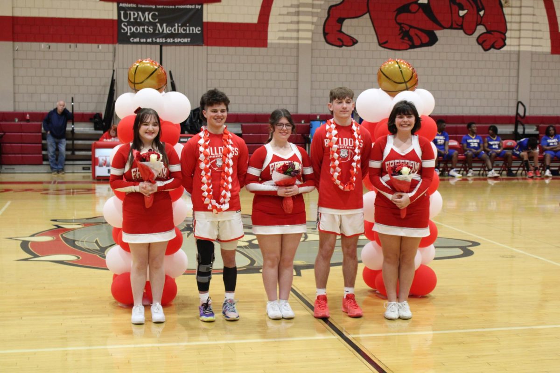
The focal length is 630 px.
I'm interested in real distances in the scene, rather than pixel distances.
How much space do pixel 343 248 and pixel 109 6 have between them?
12196 millimetres

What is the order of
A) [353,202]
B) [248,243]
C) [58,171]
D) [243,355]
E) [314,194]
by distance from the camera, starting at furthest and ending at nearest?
[58,171] → [314,194] → [248,243] → [353,202] → [243,355]

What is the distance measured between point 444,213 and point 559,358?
5.68m

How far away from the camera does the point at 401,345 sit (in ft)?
12.3

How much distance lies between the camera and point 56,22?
14602 mm

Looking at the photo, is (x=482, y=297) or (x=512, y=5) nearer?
(x=482, y=297)

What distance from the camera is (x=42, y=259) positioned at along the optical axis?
6.01 meters

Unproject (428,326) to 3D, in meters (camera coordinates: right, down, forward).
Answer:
(0.97, 0.92, 4.14)

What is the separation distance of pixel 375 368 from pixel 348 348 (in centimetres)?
33

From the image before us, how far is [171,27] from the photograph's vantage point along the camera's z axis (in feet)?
49.0

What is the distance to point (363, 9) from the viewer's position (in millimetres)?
15648

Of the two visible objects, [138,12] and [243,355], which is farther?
[138,12]

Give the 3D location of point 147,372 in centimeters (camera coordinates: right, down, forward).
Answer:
(-69, 97, 328)

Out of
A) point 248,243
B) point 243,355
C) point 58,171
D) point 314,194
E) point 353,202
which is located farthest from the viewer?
point 58,171

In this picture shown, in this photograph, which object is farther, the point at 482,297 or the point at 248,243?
the point at 248,243

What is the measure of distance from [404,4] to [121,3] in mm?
6872

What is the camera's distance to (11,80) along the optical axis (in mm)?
14602

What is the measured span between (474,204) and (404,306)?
243 inches

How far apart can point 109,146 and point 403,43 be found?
25.5ft

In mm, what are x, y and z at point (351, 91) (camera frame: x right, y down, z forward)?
(477, -632, 4215)

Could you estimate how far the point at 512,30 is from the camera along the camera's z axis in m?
16.3

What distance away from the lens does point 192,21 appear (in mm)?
14984

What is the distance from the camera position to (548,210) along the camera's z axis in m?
9.41
